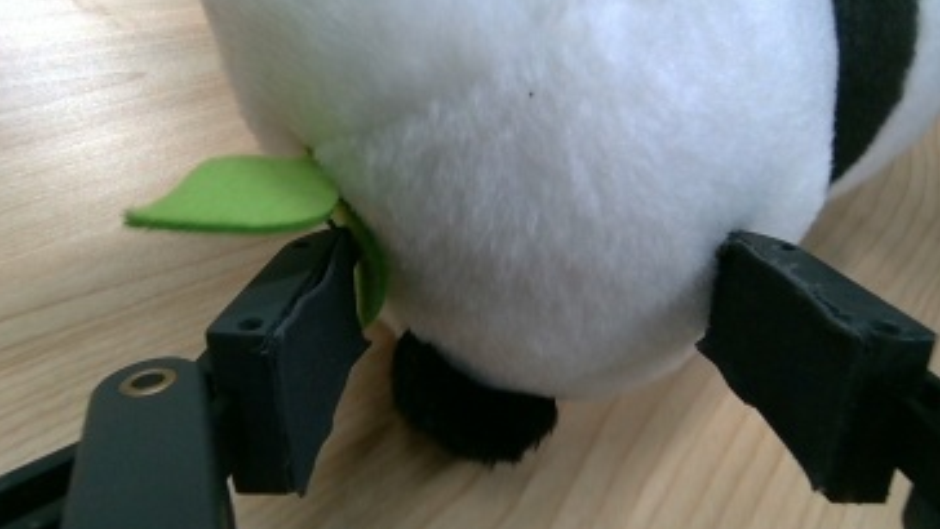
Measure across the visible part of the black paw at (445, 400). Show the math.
Real size: about 3.7 cm
Opposite edges: (391, 376), (537, 442)
Size in the image = sqrt((537 - 391)^2 + (442 - 376)^2) = 160 px
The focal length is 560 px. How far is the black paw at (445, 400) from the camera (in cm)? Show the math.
Depth = focal length * real size / size in the image = 560 * 3.7 / 160 = 12.9 cm
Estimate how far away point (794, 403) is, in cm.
7.8
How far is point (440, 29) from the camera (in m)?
0.085
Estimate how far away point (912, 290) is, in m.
0.231
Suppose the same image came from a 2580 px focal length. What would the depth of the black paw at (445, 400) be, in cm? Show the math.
Depth = focal length * real size / size in the image = 2580 * 3.7 / 160 = 59.7 cm
